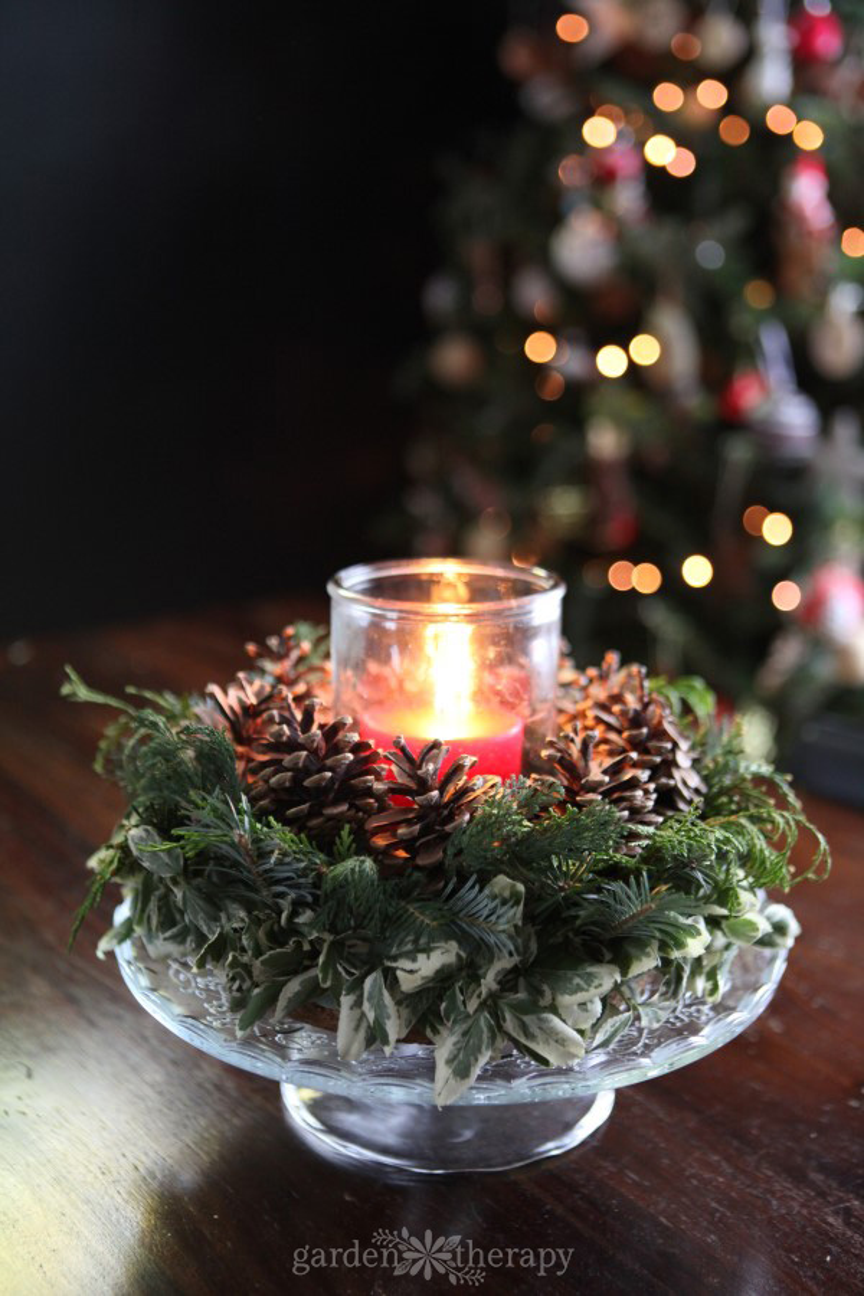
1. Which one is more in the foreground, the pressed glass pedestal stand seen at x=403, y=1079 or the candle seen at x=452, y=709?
pressed glass pedestal stand
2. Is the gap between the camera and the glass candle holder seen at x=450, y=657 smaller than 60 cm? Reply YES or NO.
NO
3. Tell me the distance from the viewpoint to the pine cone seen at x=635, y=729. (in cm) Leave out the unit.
87.1
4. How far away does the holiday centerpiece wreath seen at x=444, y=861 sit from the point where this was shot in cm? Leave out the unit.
80.3
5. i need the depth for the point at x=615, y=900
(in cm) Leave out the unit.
78.9
